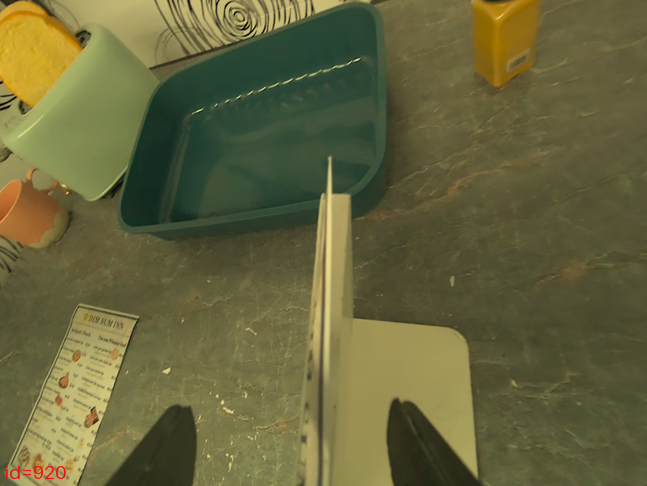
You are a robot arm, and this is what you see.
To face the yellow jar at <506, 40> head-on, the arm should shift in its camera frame up.
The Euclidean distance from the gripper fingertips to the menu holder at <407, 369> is 8.9 inches.
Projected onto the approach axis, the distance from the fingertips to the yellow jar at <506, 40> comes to 11.6 inches.
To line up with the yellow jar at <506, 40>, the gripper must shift right.
